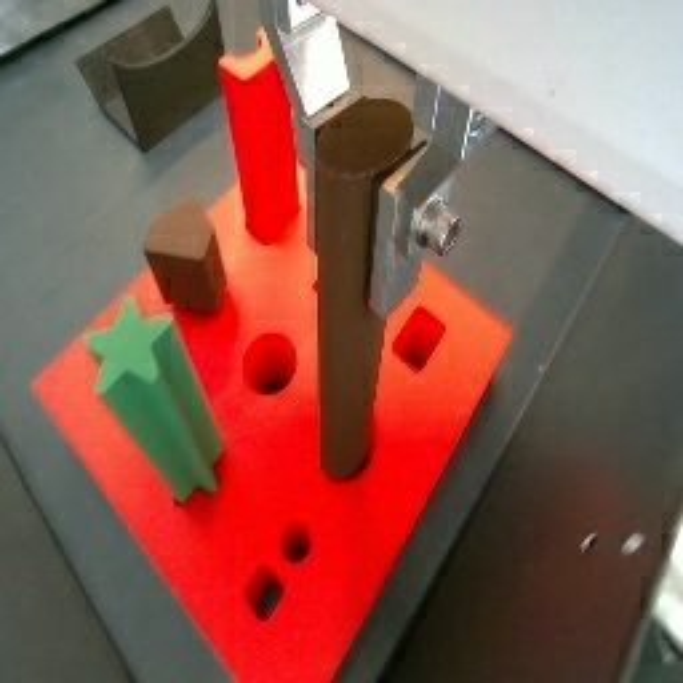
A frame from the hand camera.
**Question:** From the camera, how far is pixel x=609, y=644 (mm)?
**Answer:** 133 mm

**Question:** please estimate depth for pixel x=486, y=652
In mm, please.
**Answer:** 182 mm

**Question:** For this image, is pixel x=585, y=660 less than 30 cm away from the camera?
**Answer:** yes

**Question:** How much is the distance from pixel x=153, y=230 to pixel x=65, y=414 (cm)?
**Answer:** 10.3 cm

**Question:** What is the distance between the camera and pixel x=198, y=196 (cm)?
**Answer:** 41.0 cm

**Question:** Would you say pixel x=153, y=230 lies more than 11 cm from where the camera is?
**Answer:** yes

